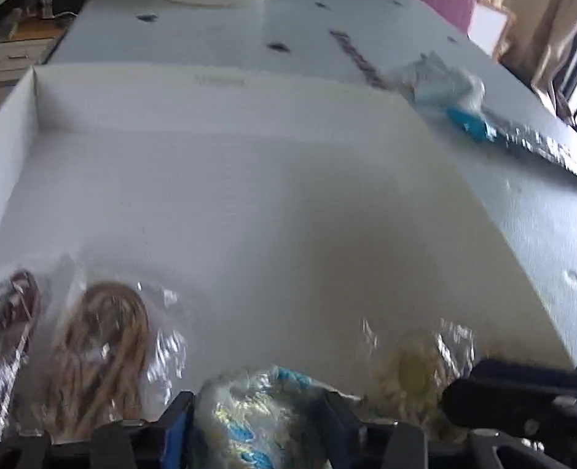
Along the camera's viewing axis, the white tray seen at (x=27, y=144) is 26 centimeters out.
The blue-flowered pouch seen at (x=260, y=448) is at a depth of 11 centimeters.
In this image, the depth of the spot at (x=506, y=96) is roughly 60 centimeters.
